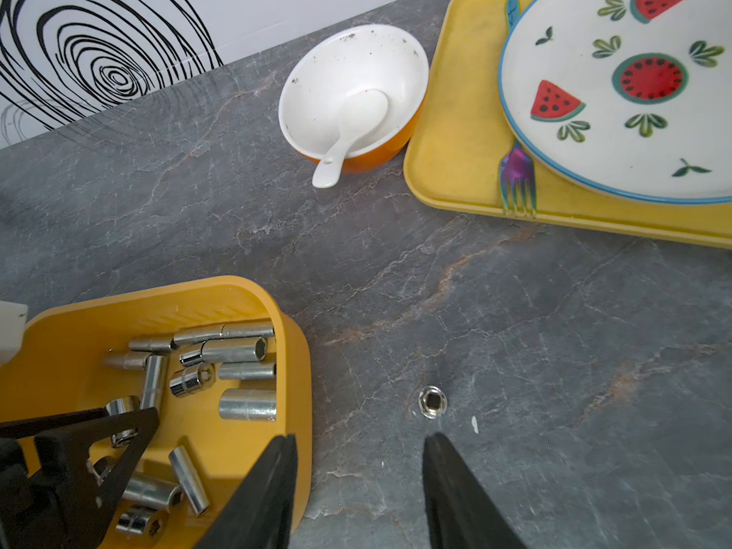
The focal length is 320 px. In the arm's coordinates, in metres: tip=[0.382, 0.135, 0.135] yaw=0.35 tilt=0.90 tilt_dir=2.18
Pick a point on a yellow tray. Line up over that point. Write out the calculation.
Yellow tray: pixel (461, 144)
Spot straight below the gripper: (419, 429)
Offset right in the picture ≈ 0.048 m
Offset up in the picture ≈ 0.194 m
Picture right, in the arm's axes = (cos(yaw), sin(yaw)) = (cos(0.35), sin(0.35)) = (0.939, 0.343)
Picture up, in the arm's axes = (-sin(yaw), cos(yaw)) = (-0.343, 0.939)
Move = offset right × picture right + offset up × picture up = 0.048 × (0.939, 0.343) + 0.194 × (-0.343, 0.939) = (-0.021, 0.199) m
Goal = tip + move = (0.382, 0.135) + (-0.021, 0.199) = (0.361, 0.334) m
Length of the move = √((-0.021)² + 0.199²) = 0.200 m
Lined up before the move (within 0.02 m)? 0.200 ≥ 0.02, so no
